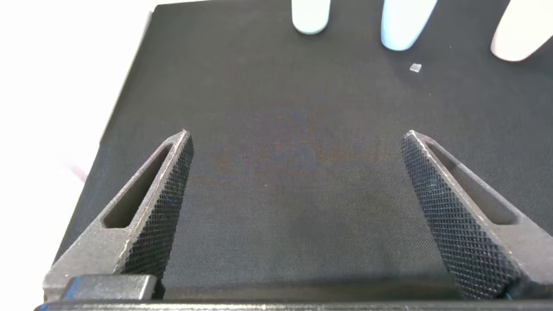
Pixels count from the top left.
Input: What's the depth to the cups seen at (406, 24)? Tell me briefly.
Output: Roughly 16.6 inches.
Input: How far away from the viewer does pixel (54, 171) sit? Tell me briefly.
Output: Depth: 13.9 inches.
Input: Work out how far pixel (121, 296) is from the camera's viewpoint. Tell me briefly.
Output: 2.3 inches or so.
